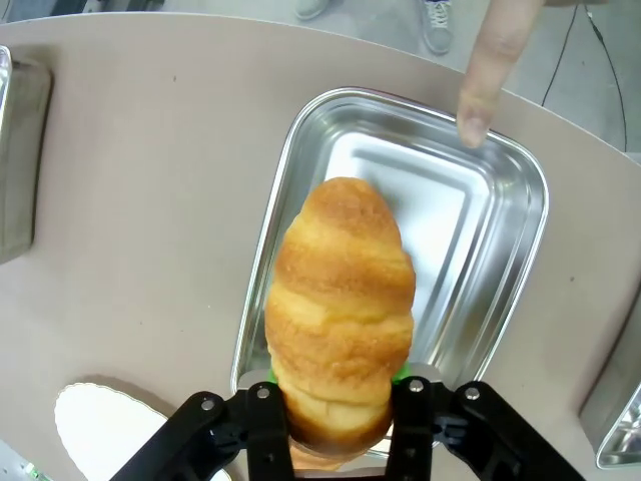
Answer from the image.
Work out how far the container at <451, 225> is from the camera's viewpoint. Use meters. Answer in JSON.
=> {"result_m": 0.205}
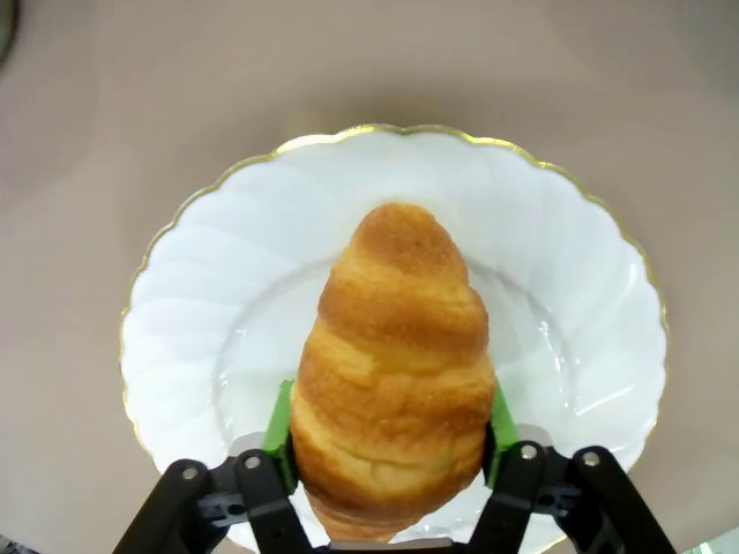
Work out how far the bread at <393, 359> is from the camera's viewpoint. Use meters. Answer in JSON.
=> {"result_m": 0.099}
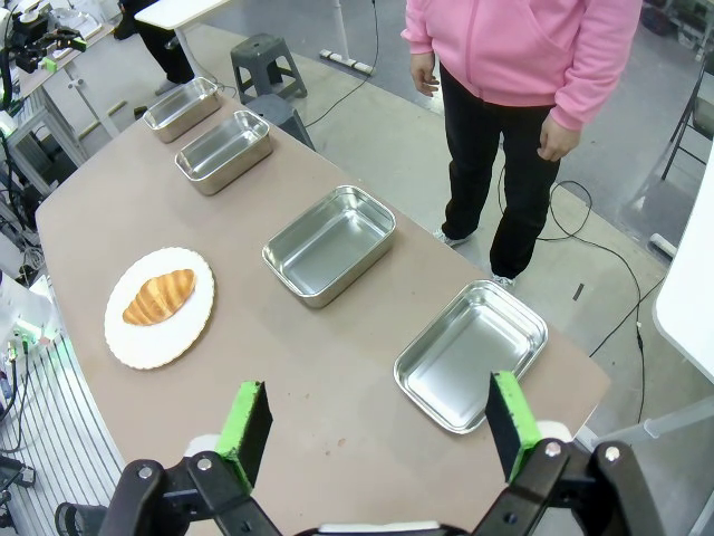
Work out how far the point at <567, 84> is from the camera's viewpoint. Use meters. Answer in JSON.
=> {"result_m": 0.675}
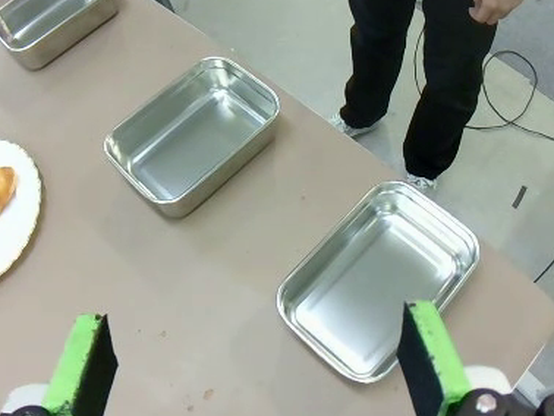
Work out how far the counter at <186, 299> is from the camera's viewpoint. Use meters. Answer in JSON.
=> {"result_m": 0.538}
